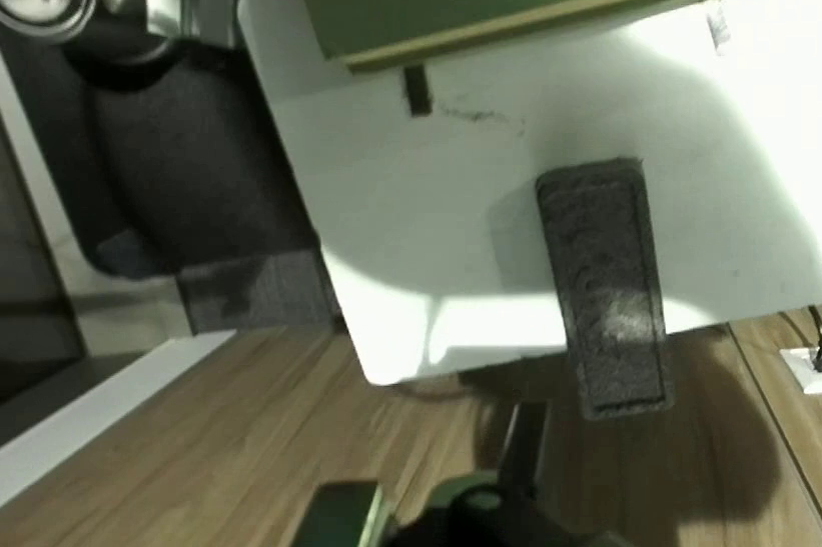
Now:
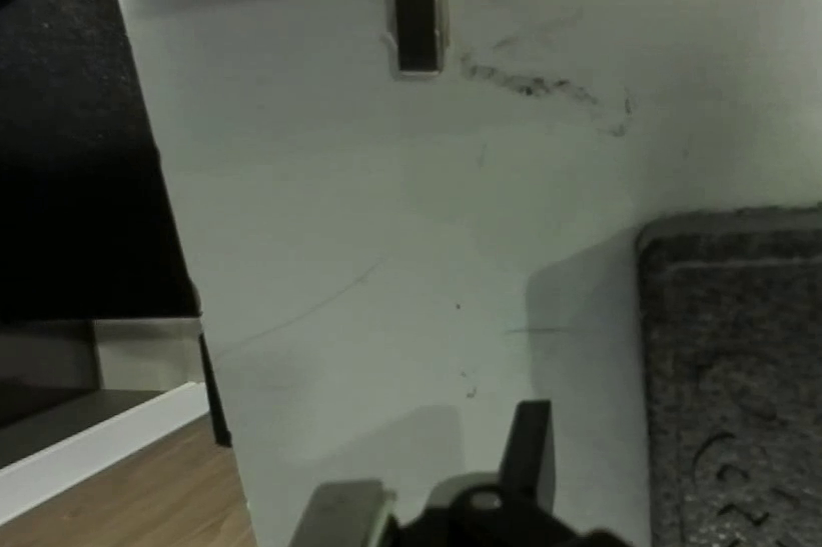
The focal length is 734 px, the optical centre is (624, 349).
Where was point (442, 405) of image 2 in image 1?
[450, 278]
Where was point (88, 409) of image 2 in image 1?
[85, 373]
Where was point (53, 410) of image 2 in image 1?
[52, 377]
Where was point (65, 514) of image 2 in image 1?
[109, 450]
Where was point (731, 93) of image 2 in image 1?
[571, 111]
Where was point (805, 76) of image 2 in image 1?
[603, 100]
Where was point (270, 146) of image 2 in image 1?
[349, 156]
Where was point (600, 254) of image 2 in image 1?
[520, 193]
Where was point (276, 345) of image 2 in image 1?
[361, 257]
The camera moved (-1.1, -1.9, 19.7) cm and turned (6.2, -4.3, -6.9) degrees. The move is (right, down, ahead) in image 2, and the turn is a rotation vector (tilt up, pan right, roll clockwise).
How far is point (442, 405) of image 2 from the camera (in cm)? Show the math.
Same point in image 1: (450, 278)
Lens distortion: small
Corrected for the turn = (450, 278) rotated by (-6.2, 4.3, 6.9) degrees = (513, 341)
Parallax in x = 513 - 442 = 71 px
Pixels from centre = 513 - 624 = -111 px
Depth = (focal length × move right - pixels from centre × move ahead) / parallax = (734 × (-1.1) - (-111) × 19.7) / 71 = (-807.4 - (-2186.7)) / 71 = 1379.3 / 71 = 19.4 cm
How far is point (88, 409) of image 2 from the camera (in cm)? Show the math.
Same point in image 1: (85, 373)
Lens distortion: small
Corrected for the turn = (85, 373) rotated by (-6.2, 4.3, 6.9) degrees = (160, 391)
Parallax in x = 160 - 88 = 72 px
Pixels from centre = 160 - 624 = -464 px
Depth = (focal length × move right - pixels from centre × move ahead) / parallax = (734 × (-1.1) - (-464) × 19.7) / 72 = (-807.4 - (-9140.8)) / 72 = 8333.4 / 72 = 115.7 cm
